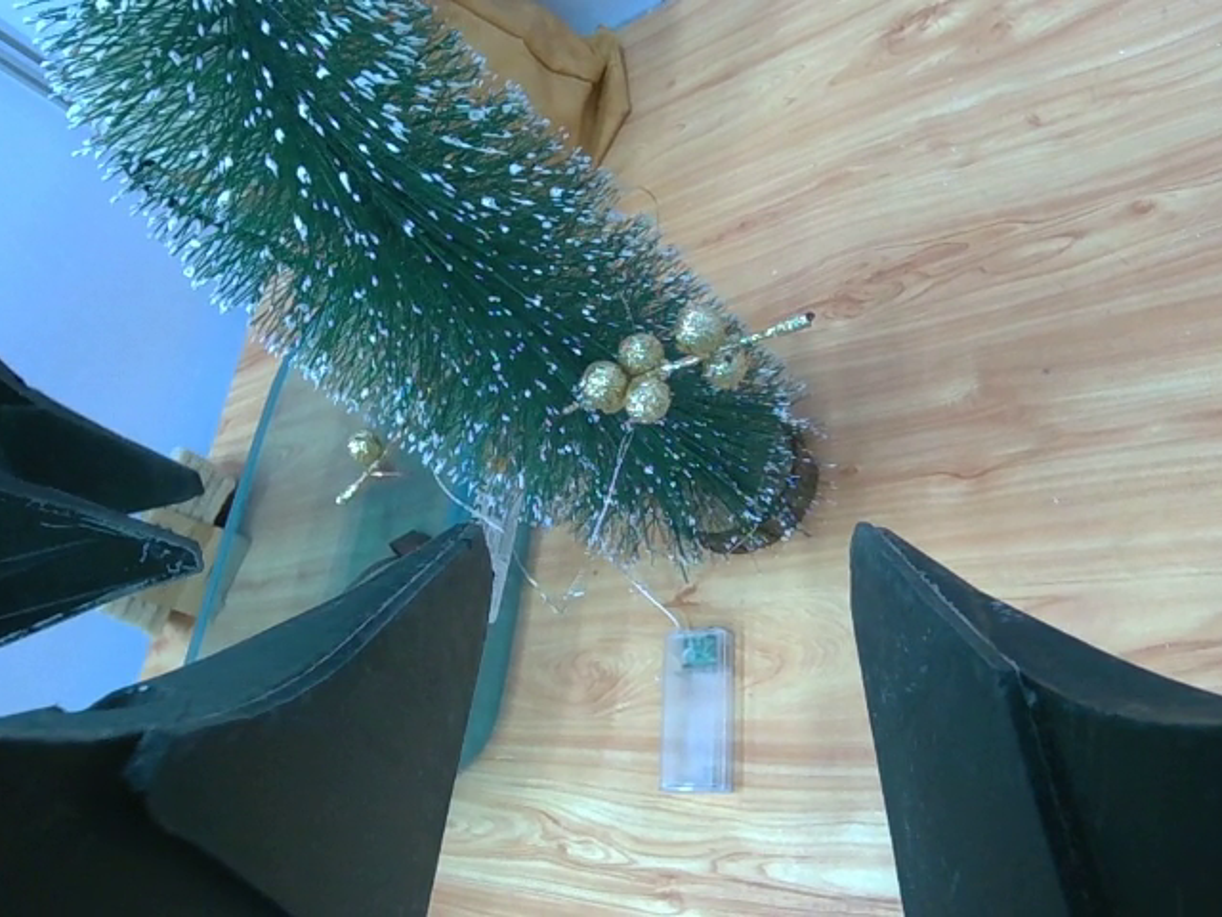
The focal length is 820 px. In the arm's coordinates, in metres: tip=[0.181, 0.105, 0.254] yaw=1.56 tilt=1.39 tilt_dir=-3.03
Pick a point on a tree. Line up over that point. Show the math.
Tree: pixel (358, 182)
Spot straight below the gripper: (993, 729)
Offset right in the image ≈ -0.042 m
Offset up in the image ≈ 0.078 m
Image right, in the arm's axes = (cos(yaw), sin(yaw)) = (cos(1.56), sin(1.56)) = (0.011, 1.000)
Image up, in the arm's axes = (-sin(yaw), cos(yaw)) = (-1.000, 0.011)
Move = offset right * image right + offset up * image up = -0.042 * (0.011, 1.000) + 0.078 * (-1.000, 0.011) = (-0.078, -0.041) m
New position = tip + move = (0.181, 0.105) + (-0.078, -0.041) = (0.103, 0.064) m
Distance to move = sqrt((-0.078)^2 + (-0.041)^2) = 0.088 m
Already lined up (within 0.02 m)? 0.088 >= 0.02, so no
